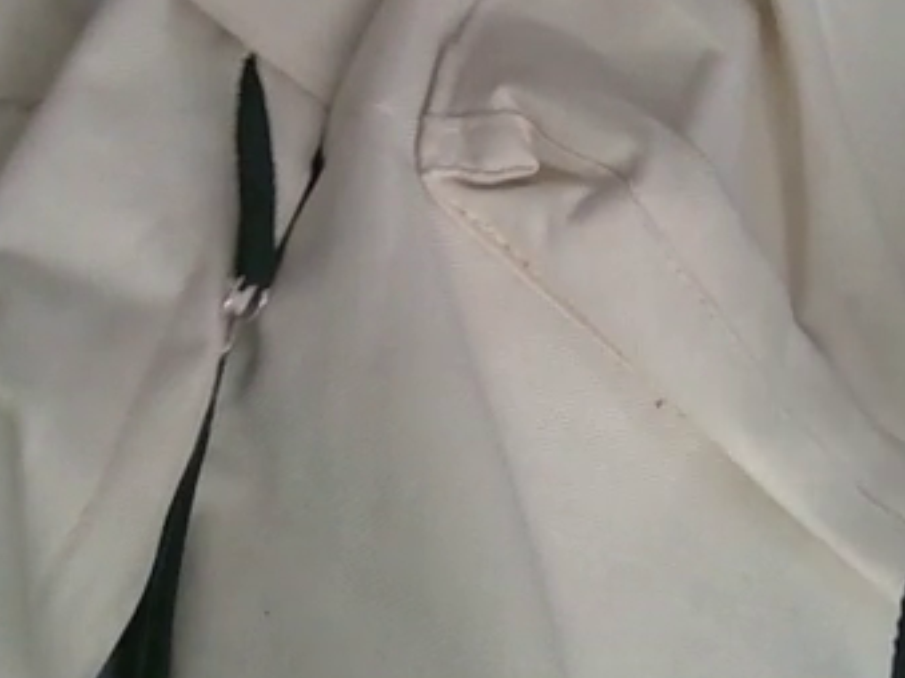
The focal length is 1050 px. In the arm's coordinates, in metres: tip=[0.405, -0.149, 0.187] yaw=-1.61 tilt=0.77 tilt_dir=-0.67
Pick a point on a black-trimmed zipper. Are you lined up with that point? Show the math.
Black-trimmed zipper: at (244, 302)
Spot straight below the gripper: (122, 521)
Gap right in the image ≈ 0.022 m
Gap up in the image ≈ 0.040 m
Image right, in the arm's axes = (cos(yaw), sin(yaw)) = (cos(-1.61), sin(-1.61)) = (-0.039, -0.999)
Image up, in the arm's axes = (-sin(yaw), cos(yaw)) = (0.999, -0.039)
Move = gap right × image right + gap up × image up = 0.022 × (-0.039, -0.999) + 0.040 × (0.999, -0.039) = (0.039, -0.024) m
Goal = tip + move = (0.405, -0.149) + (0.039, -0.024) = (0.444, -0.173) m
Length of the move = √(0.039² + (-0.024)²) = 0.046 m
Lined up (within 0.02 m)? 0.046 ≥ 0.02, so no
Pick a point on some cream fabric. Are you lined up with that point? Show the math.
Cream fabric: at (623, 412)
Spot straight below the gripper: (122, 521)
Gap right in the image ≈ 0.117 m
Gap up in the image ≈ 0.018 m
Image right, in the arm's axes = (cos(yaw), sin(yaw)) = (cos(-1.61), sin(-1.61)) = (-0.039, -0.999)
Image up, in the arm's axes = (-sin(yaw), cos(yaw)) = (0.999, -0.039)
Move = gap right × image right + gap up × image up = 0.117 × (-0.039, -0.999) + 0.018 × (0.999, -0.039) = (0.013, -0.118) m
Goal = tip + move = (0.405, -0.149) + (0.013, -0.118) = (0.418, -0.267) m
Length of the move = √(0.013² + (-0.118)²) = 0.119 m
Lined up (within 0.02 m)? 0.119 ≥ 0.02, so no
